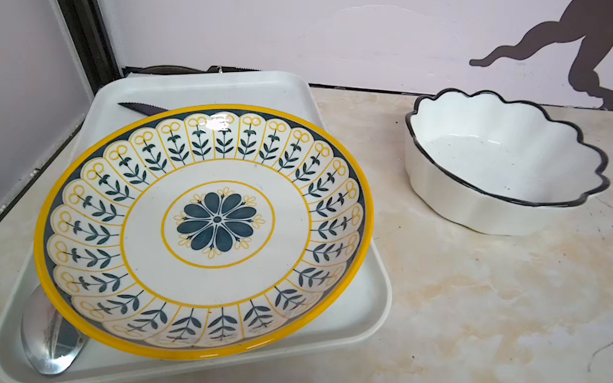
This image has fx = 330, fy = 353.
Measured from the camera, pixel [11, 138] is 12 in away.
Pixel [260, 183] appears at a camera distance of 10 in.
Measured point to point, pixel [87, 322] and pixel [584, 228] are 13 in apart.
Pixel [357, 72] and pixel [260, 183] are 10 in apart.
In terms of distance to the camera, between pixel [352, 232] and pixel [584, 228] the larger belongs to pixel [584, 228].
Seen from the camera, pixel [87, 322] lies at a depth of 5 in.
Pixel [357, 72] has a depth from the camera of 17 in.
